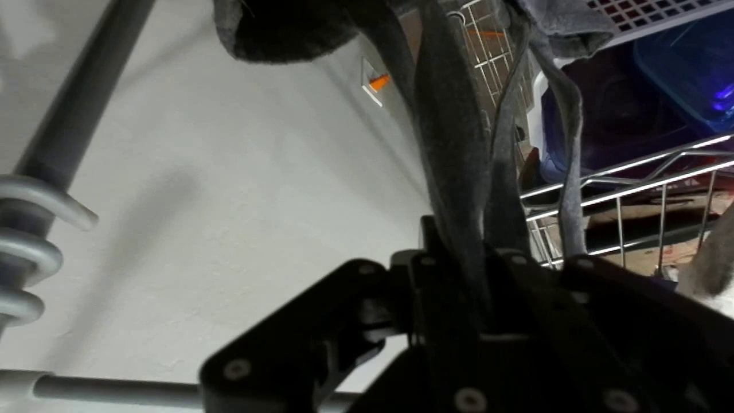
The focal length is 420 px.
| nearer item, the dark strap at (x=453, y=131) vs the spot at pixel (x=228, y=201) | The dark strap at (x=453, y=131). |
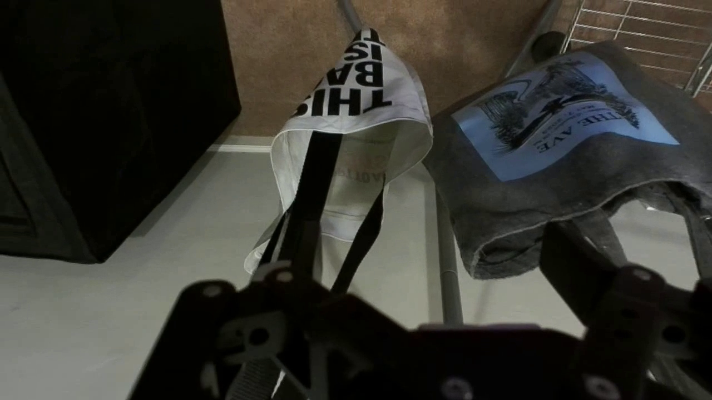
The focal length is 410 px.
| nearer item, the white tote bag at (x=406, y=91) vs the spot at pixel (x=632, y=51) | The white tote bag at (x=406, y=91). |
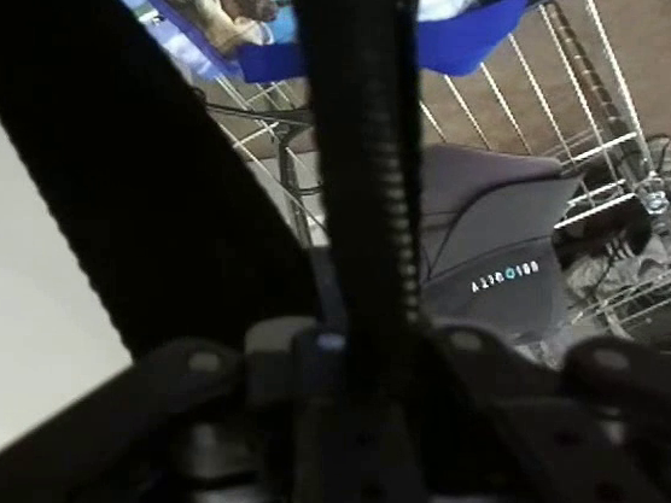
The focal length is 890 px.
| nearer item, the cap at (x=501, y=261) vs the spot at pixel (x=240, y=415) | The spot at pixel (x=240, y=415). |
